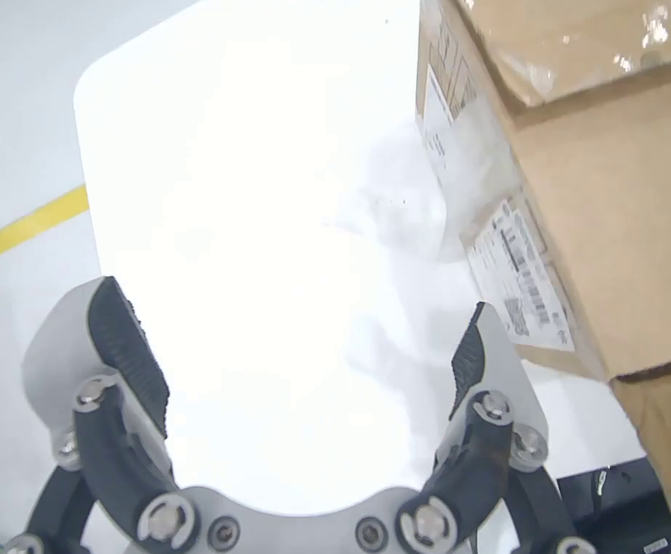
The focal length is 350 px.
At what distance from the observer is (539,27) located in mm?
171

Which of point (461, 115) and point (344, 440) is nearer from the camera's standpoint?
point (461, 115)

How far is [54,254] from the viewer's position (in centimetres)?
111.6

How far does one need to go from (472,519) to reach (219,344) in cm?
32.0

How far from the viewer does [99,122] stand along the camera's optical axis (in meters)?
0.408

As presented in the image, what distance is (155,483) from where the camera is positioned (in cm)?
6.4

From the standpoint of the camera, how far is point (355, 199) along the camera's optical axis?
1.129ft

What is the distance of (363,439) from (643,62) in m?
0.314

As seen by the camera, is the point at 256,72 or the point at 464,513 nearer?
the point at 464,513

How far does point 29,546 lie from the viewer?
0.190ft

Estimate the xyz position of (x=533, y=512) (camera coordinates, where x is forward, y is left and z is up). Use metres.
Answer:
(0.077, -0.045, -0.053)

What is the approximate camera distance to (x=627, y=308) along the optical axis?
15.1cm

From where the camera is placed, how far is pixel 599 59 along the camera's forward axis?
0.164 metres

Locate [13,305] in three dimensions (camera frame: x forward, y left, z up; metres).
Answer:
(1.120, 1.172, -0.102)

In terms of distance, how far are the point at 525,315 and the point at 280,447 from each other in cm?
24.4

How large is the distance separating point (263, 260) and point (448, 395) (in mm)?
214

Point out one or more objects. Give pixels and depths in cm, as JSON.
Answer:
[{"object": "box", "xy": [612, 209], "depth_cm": 15.6}]

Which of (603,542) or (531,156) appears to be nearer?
(531,156)
